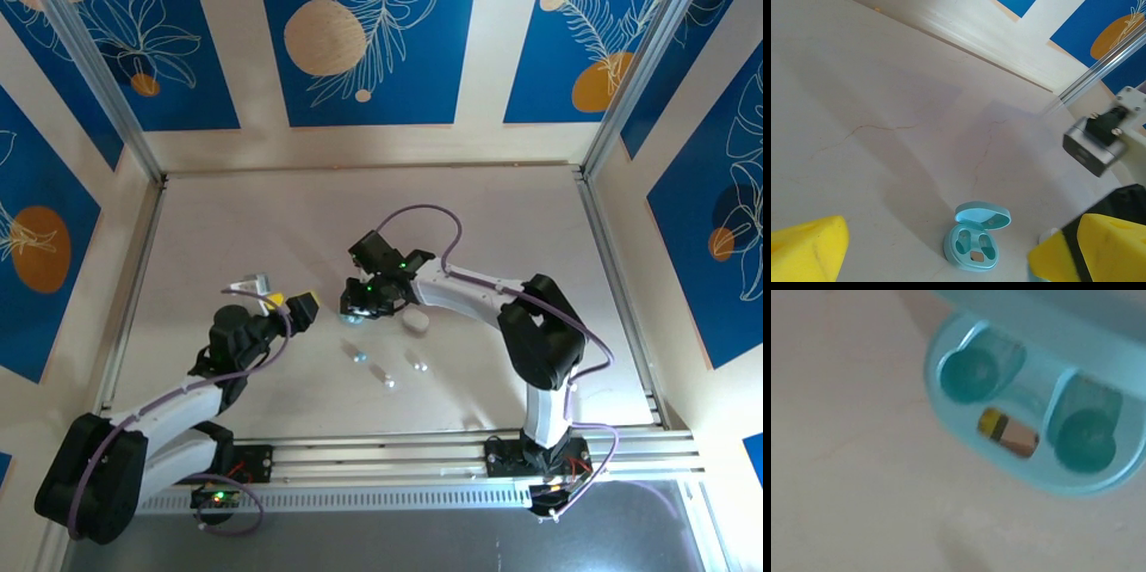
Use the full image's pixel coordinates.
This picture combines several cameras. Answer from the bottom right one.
For the spot at pixel x=894, y=469 versus the open blue charging case seen at x=1043, y=380, closer to the camera is the open blue charging case seen at x=1043, y=380.
By my estimate, the spot at pixel x=1004, y=480 is 159 millimeters from the camera.
Comparing the spot at pixel x=796, y=452 and the spot at pixel x=1088, y=524, the smaller distance from the camera belongs to the spot at pixel x=1088, y=524.
As the crow flies, the spot at pixel x=1004, y=480 to the open blue charging case seen at x=1043, y=380 is 41 millimeters.
The estimated depth of the spot at pixel x=942, y=534 from the camera is 173 millimeters.
